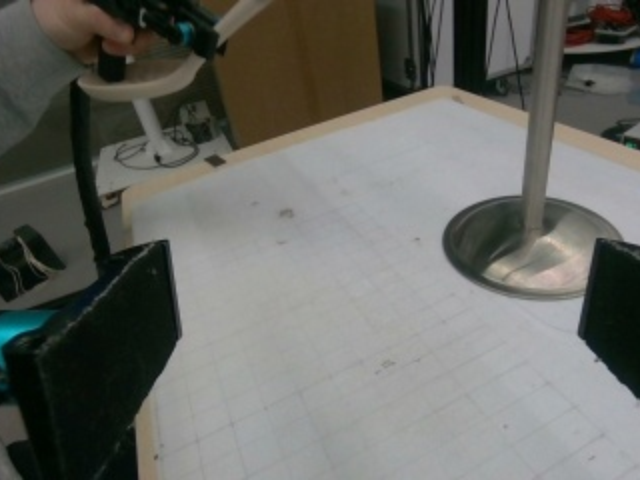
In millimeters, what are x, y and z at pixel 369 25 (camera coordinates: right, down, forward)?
(220, -962, 1930)

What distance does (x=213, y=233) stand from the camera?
1.592 feet

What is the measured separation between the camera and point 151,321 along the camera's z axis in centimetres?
8.0

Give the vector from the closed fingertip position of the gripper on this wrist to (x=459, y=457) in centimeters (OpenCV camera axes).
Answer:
(6.6, 11.5, 12.8)

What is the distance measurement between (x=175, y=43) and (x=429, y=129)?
37.7cm

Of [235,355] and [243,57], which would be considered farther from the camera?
[243,57]

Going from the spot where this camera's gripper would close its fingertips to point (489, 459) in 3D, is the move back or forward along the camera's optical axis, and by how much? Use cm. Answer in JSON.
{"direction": "forward", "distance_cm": 12.4}

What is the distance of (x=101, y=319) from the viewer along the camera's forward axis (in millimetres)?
65

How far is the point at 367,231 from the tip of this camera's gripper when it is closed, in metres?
0.325

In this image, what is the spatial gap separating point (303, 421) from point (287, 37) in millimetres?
1830

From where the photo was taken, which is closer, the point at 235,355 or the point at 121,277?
the point at 121,277

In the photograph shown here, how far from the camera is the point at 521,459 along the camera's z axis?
0.233m

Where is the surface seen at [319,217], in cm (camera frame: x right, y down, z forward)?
(-0.1, -2.5, 47.2)

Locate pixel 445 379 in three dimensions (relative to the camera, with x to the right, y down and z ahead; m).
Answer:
(0.082, 0.091, 0.281)

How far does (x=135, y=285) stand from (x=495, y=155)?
513mm

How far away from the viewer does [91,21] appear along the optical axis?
1.170 feet

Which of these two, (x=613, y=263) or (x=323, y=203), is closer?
(x=613, y=263)

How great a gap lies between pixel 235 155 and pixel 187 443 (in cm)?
45.9

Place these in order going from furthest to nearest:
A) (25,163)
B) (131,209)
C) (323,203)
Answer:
1. (25,163)
2. (131,209)
3. (323,203)

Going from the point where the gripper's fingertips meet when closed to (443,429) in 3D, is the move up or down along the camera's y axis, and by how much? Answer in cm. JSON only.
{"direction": "down", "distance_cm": 10.5}

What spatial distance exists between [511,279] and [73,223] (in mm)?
2292

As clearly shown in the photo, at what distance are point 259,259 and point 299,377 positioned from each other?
0.152m

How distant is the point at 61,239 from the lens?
6.774ft

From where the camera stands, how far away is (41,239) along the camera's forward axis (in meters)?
1.620

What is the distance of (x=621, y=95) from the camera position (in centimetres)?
235.3

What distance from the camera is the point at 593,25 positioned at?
9.184 feet

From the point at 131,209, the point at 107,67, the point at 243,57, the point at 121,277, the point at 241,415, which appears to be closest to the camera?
the point at 121,277
